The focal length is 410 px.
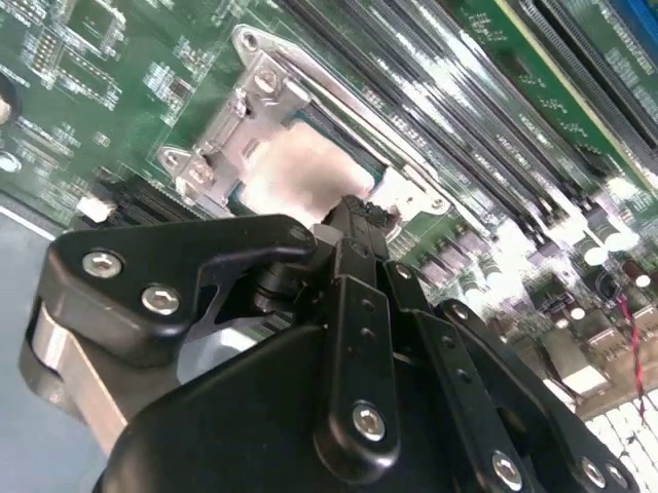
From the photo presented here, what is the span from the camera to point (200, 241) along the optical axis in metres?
0.088

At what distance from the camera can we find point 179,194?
0.172 metres

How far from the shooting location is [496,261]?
0.184 meters

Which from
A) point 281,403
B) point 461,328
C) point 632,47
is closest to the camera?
point 281,403

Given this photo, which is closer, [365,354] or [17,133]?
[365,354]

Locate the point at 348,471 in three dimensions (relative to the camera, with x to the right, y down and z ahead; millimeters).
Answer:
(3, 33, 58)

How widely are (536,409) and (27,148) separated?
200 millimetres

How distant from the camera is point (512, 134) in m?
0.150

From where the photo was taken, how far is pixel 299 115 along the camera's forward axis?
0.481ft

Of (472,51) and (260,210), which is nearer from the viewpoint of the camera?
(472,51)

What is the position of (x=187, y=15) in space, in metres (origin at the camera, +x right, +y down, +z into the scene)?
(-0.047, -0.077, 0.136)

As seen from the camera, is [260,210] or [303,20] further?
[260,210]

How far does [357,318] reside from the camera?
0.085 meters

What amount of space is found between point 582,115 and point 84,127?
17.5 cm

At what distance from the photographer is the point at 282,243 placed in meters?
0.104

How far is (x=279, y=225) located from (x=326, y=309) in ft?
0.096

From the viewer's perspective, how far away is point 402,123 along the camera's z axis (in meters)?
0.151

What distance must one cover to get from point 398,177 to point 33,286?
0.151 meters

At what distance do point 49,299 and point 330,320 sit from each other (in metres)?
0.051

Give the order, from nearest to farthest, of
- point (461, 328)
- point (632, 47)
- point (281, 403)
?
point (281, 403) → point (461, 328) → point (632, 47)

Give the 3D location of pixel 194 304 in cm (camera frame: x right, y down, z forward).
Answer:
(-2.4, 1.1, 7.3)

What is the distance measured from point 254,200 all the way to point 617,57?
13.7 centimetres

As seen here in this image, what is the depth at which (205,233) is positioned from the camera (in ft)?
0.301
